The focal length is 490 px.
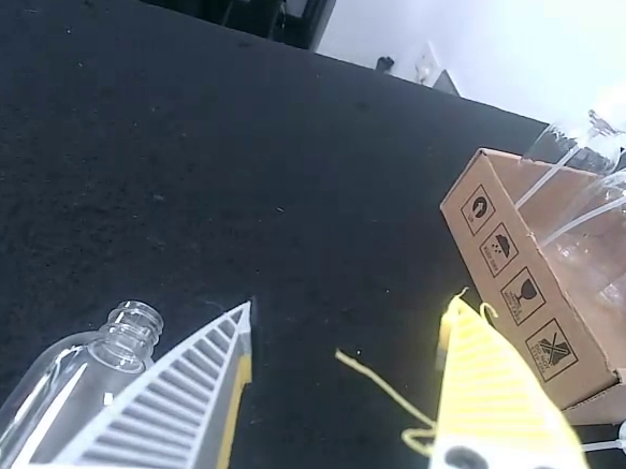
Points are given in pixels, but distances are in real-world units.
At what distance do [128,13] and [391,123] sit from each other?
0.247 metres

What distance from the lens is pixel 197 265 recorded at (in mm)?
269

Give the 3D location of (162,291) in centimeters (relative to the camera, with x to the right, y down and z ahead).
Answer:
(-7.7, 2.9, 25.0)

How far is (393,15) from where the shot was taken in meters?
1.846

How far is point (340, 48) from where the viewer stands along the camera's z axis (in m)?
1.971

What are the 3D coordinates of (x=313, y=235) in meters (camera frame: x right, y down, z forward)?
(0.000, 0.001, 0.315)

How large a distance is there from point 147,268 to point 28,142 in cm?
11.4

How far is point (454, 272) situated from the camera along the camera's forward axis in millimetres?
344

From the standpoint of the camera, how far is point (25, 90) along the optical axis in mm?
315

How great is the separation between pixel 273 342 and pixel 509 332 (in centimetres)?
15.7

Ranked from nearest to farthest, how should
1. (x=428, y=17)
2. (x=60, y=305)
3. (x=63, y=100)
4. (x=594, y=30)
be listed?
1. (x=60, y=305)
2. (x=63, y=100)
3. (x=594, y=30)
4. (x=428, y=17)

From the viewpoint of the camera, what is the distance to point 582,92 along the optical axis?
107.3 centimetres

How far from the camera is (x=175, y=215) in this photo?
0.288 m

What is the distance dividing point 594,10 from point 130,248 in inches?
46.92

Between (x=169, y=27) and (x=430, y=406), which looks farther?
(x=169, y=27)

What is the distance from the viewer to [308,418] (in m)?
0.234

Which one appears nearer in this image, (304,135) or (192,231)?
(192,231)
